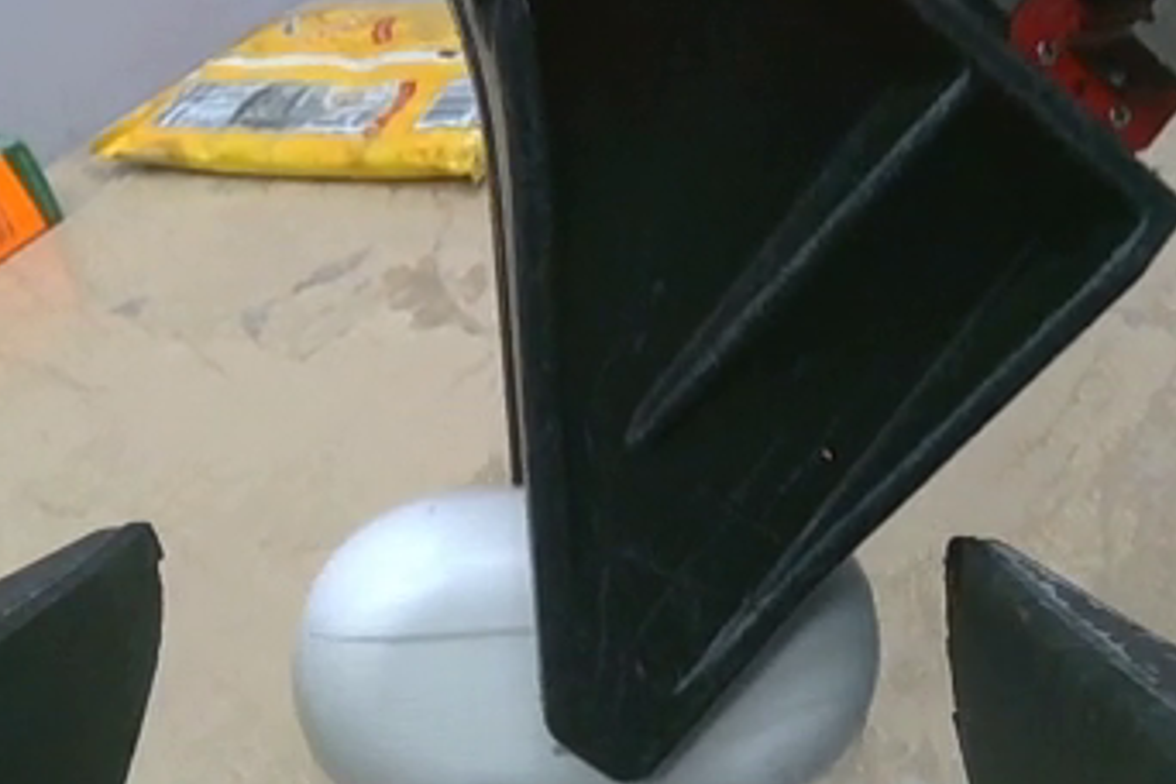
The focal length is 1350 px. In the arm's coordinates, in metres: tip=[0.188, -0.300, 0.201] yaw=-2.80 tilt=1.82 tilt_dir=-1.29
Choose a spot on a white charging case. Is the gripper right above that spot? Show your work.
White charging case: pixel (417, 630)
Spot straight below the gripper: (546, 586)
Offset right in the image ≈ -0.013 m
Offset up in the image ≈ -0.008 m
Image right, in the arm's axes = (cos(yaw), sin(yaw)) = (cos(-2.80), sin(-2.80)) = (-0.942, -0.335)
Image up, in the arm's axes = (-sin(yaw), cos(yaw)) = (0.335, -0.942)
Move = offset right * image right + offset up * image up = -0.013 * (-0.942, -0.335) + (-0.008) * (0.335, -0.942) = (0.010, 0.012) m
Goal = tip + move = (0.188, -0.300) + (0.010, 0.012) = (0.198, -0.288) m
Distance to move = sqrt(0.010^2 + 0.012^2) = 0.016 m
Lined up (within 0.02 m)? 0.016 < 0.02, so yes
